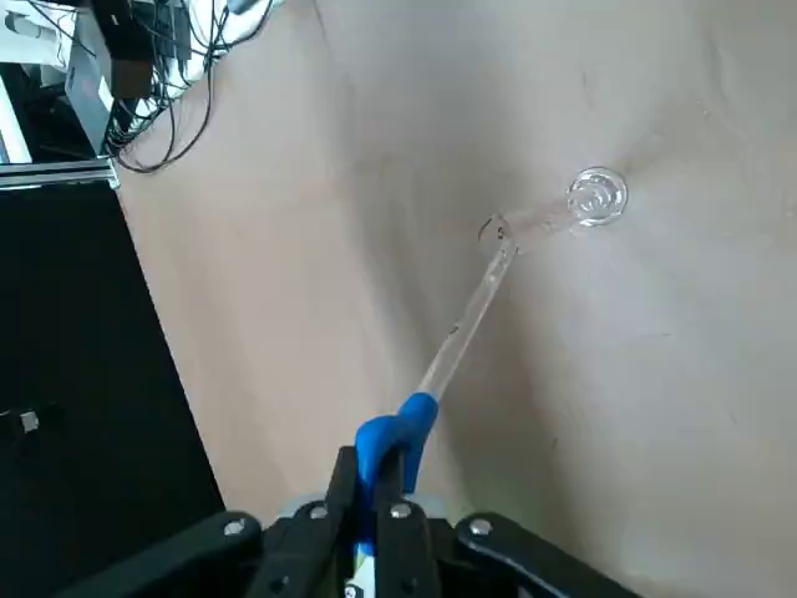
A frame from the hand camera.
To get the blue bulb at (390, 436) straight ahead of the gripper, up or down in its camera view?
Up

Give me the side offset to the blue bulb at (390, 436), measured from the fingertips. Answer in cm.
Right by 0.6 cm

